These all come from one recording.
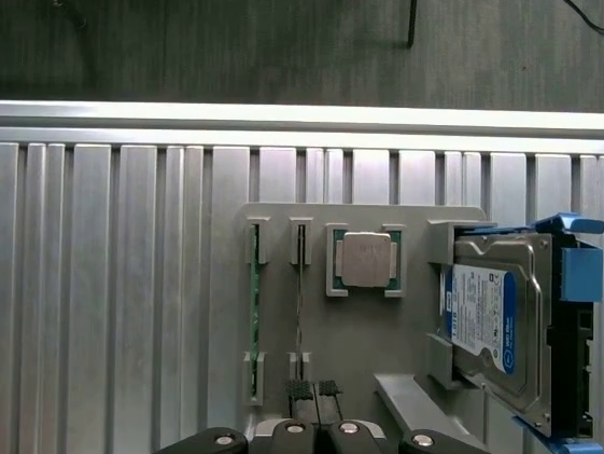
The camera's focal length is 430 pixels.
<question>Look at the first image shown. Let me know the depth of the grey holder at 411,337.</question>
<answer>approx. 355 mm</answer>
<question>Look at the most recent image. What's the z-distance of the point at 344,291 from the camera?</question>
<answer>approx. 342 mm</answer>
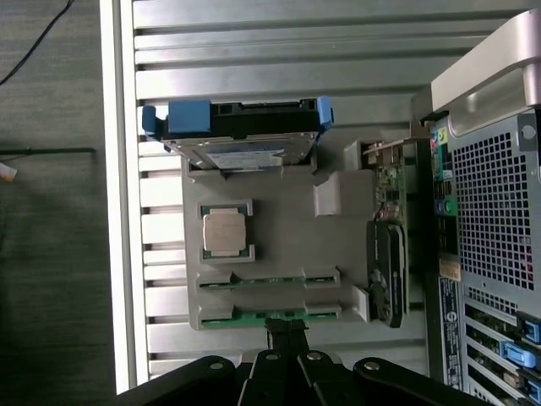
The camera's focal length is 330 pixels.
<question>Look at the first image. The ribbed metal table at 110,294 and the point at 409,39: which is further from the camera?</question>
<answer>the point at 409,39</answer>
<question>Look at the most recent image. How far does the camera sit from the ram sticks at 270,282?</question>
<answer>approx. 343 mm</answer>
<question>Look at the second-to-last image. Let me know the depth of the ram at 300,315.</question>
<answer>approx. 352 mm</answer>
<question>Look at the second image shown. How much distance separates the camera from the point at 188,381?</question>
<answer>approx. 92 mm</answer>
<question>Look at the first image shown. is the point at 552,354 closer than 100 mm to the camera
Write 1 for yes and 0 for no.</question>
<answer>0</answer>
